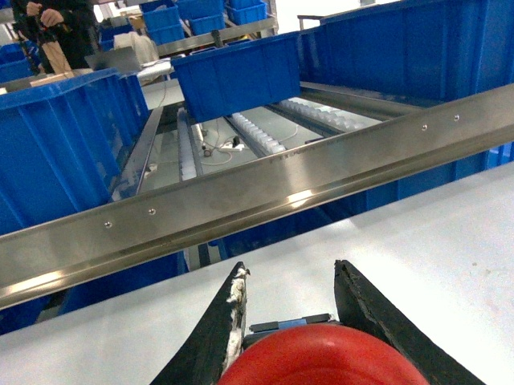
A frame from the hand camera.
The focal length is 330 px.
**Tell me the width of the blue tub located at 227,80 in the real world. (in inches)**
6.5

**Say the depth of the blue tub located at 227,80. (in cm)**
85.8

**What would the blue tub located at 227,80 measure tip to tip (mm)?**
321

